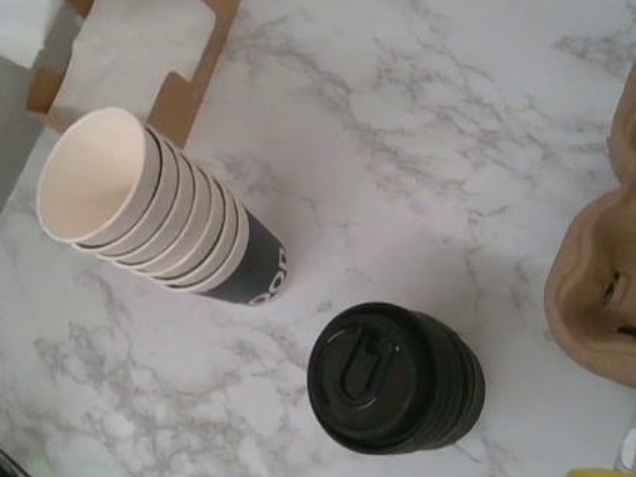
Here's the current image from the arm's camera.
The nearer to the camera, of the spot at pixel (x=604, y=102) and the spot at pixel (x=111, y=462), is the spot at pixel (x=604, y=102).
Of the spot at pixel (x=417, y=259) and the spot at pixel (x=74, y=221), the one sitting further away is the spot at pixel (x=417, y=259).
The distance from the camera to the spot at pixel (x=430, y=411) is 31.7 cm.
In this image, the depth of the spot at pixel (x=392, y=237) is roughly 47.7 cm.
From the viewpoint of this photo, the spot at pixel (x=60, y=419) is 55.5 cm away.
